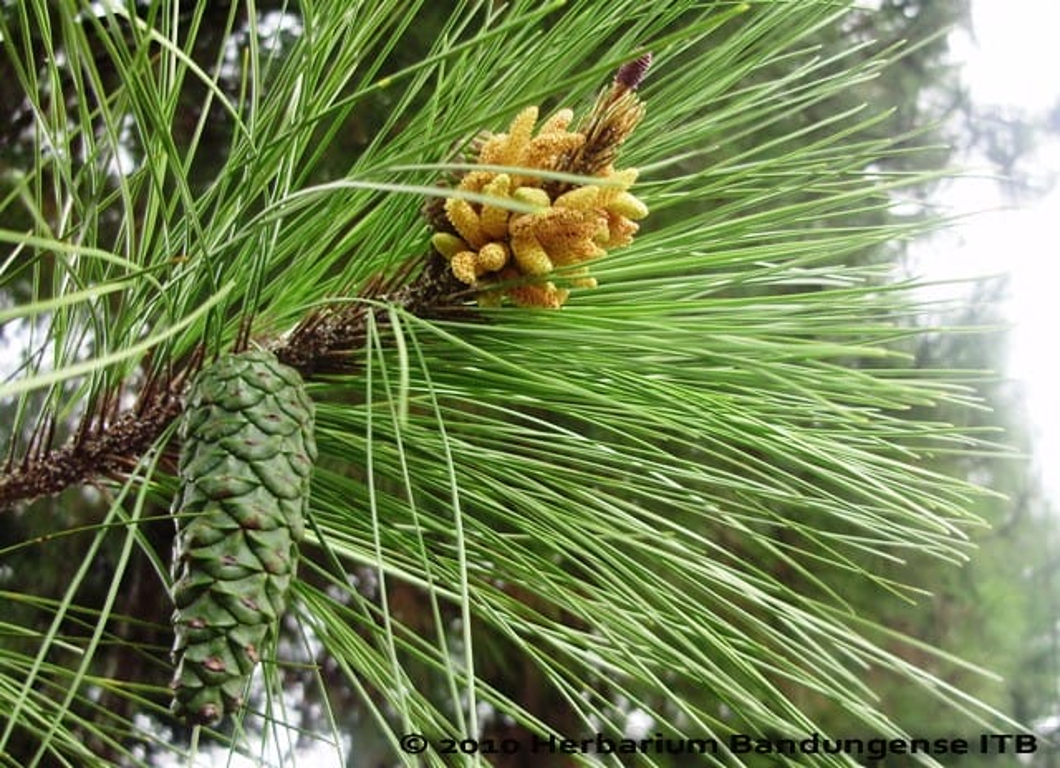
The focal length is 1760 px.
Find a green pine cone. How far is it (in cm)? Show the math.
Pixel: (236, 523)
Endpoints: (209, 722), (262, 351)
Size in the image = √((262 − 209)² + (722 − 351)²) = 375 px
Physical size ≈ 8.8 cm
Distance = focal length × physical size / size in the image = 1760 × 8.8 / 375 = 41.3 cm
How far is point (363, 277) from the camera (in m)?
0.523
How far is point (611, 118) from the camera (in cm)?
43.1
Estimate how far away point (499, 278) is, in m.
0.463
